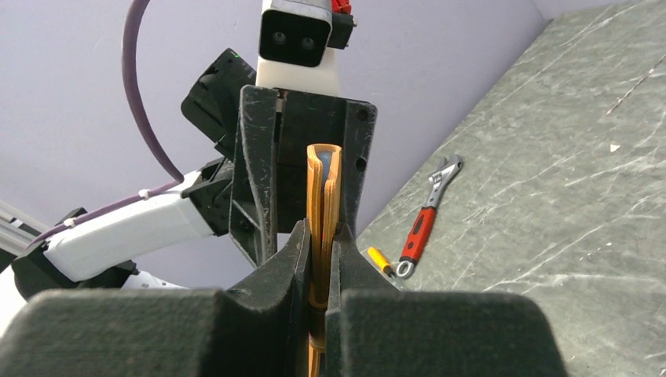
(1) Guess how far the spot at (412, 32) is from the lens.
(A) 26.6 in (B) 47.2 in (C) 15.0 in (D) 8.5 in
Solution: A
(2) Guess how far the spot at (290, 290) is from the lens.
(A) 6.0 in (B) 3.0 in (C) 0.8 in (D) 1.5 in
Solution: B
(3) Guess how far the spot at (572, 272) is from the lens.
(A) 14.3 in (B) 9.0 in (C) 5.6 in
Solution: A
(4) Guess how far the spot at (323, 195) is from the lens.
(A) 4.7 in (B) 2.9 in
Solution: A
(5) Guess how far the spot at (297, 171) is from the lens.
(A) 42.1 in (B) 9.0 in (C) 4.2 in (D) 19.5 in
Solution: B
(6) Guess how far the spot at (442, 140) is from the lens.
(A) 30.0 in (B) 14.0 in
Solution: A
